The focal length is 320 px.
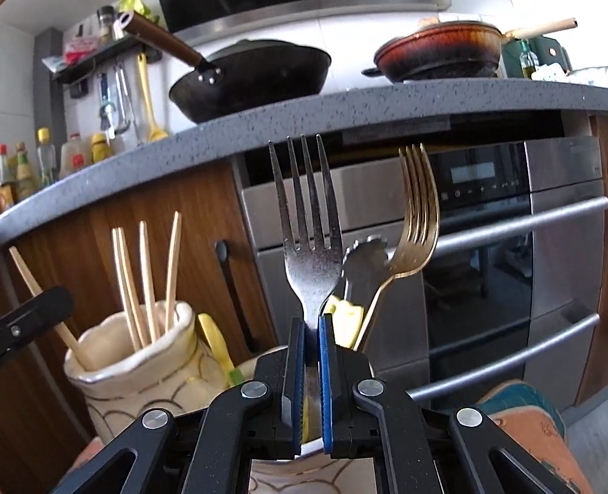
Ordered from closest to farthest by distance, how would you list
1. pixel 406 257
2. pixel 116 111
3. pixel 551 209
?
pixel 406 257 < pixel 551 209 < pixel 116 111

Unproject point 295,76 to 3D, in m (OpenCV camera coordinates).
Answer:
(-0.018, -0.329, 0.556)

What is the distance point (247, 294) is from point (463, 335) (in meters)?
0.321

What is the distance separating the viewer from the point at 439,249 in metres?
0.339

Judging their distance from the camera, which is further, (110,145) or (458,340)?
(110,145)

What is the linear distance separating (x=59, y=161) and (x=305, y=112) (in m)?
0.874

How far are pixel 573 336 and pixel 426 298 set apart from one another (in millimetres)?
299

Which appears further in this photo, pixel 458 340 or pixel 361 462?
pixel 458 340

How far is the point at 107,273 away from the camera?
387 millimetres

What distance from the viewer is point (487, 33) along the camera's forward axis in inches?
18.36

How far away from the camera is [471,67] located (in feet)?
1.703

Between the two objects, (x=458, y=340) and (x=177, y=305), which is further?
(x=458, y=340)

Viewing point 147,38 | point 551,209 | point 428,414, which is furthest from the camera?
point 551,209

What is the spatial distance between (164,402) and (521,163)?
479 mm

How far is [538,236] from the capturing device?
38.3 centimetres

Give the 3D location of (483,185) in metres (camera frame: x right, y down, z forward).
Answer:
(0.237, -0.082, 0.370)

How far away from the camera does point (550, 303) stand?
0.412 m

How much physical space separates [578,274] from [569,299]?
4.7 centimetres

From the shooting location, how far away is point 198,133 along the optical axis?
1.061 ft

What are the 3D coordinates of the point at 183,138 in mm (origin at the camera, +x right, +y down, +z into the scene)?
(-135, -121, 324)

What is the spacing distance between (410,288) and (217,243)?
0.250 meters

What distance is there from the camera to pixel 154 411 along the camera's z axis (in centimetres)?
6.8

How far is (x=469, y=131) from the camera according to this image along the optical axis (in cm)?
44.7
